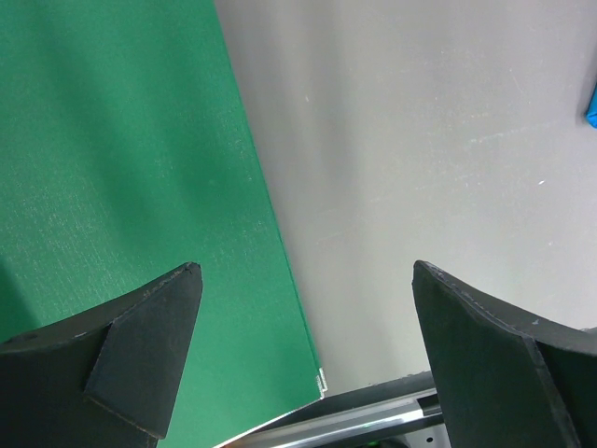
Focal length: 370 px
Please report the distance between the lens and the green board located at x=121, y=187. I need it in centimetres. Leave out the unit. 20.5
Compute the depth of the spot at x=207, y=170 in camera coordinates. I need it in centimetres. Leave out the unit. 21.8
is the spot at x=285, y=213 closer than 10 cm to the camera no
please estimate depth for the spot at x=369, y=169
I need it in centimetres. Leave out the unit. 24.9
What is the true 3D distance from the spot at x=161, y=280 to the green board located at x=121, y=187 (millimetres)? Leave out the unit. 110
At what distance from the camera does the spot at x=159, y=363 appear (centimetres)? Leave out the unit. 10.8
